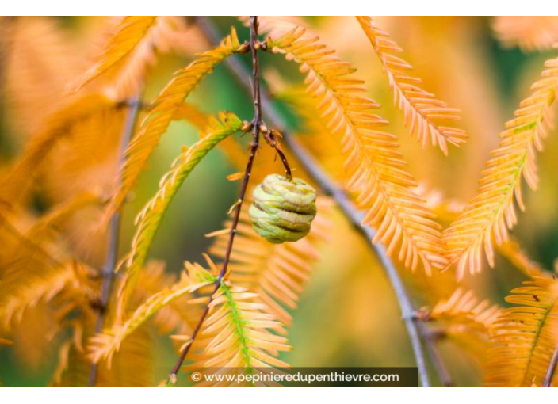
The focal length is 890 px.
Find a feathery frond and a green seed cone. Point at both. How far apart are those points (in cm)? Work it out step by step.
Feathery frond: at (368, 154), depth ~ 25.3 cm
Green seed cone: at (282, 209), depth ~ 24.4 cm
Gap across the image ~ 2.9 cm
Depth gap = 25.3 - 24.4 = 0.9 cm
Straight-line distance = sqrt(gap across the image**2 + depth gap**2) = sqrt(2.9**2 + 0.9**2) = 3.0 cm
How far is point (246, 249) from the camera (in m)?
0.32
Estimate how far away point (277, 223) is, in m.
0.24
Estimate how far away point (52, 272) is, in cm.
34.7
